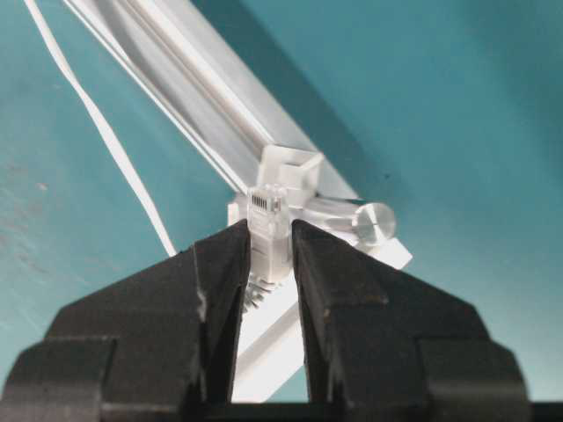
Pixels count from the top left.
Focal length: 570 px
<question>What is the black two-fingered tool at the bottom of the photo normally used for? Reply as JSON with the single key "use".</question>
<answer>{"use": "gripping and holding objects"}</answer>
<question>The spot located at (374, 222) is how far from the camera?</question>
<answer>17.1 cm or so.</answer>
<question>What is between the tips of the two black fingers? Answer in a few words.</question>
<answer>a small whitish, see-through piece</answer>
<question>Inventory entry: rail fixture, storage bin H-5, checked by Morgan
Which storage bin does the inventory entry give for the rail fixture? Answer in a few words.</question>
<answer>H-5</answer>
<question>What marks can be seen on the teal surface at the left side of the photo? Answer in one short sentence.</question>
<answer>It has faint pale smudges and specks.</answer>
